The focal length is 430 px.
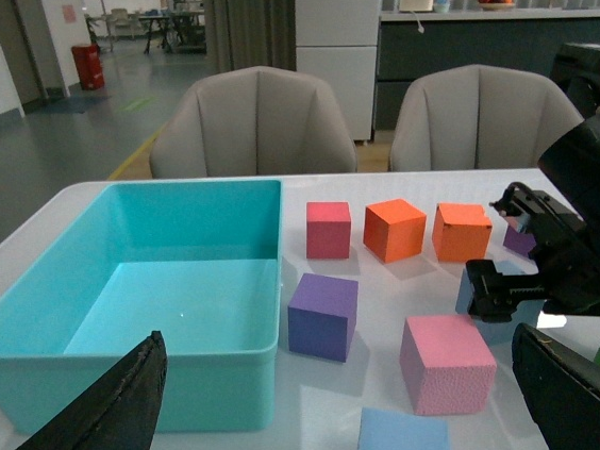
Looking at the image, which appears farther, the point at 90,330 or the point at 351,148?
the point at 351,148

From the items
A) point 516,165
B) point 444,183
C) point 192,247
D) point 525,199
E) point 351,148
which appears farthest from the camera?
point 516,165

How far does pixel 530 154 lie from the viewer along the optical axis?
1051mm

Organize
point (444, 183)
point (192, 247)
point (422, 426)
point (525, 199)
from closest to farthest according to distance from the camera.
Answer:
1. point (422, 426)
2. point (525, 199)
3. point (192, 247)
4. point (444, 183)

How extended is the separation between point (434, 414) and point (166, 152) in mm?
824

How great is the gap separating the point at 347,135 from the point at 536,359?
0.915 metres

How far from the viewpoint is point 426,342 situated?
0.358 metres

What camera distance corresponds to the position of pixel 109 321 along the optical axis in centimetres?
47.9

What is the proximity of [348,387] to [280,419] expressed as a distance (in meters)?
0.072

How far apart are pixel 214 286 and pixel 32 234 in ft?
1.164

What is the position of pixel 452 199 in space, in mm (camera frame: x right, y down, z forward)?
(275, -46, 772)

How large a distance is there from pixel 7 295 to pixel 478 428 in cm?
41.7

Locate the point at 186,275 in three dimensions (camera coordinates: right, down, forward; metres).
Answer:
(-0.151, 0.067, 0.560)

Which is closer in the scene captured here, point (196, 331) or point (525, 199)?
point (525, 199)

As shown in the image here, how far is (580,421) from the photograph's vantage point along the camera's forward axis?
7.9 cm

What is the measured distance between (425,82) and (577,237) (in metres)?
0.819

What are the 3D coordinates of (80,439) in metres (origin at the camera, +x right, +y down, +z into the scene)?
(-0.035, 0.034, 0.065)

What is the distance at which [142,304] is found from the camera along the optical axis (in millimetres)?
507

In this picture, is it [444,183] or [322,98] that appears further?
[322,98]

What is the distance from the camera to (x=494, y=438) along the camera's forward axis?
0.347 meters

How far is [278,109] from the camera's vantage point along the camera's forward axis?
104.1 centimetres

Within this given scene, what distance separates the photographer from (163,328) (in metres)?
0.471

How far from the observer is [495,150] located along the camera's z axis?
1069 mm
